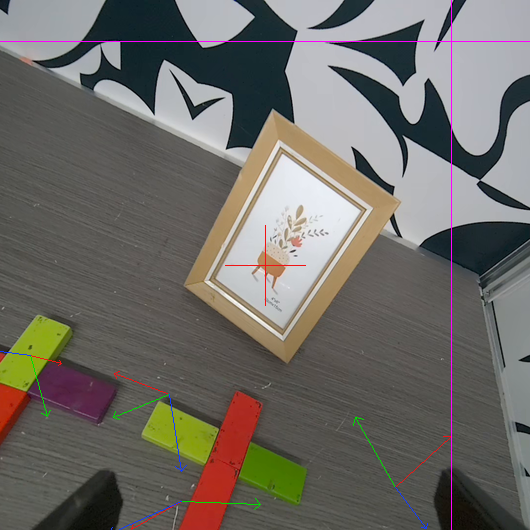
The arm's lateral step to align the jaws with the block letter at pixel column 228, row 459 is 5.0 centimeters left.
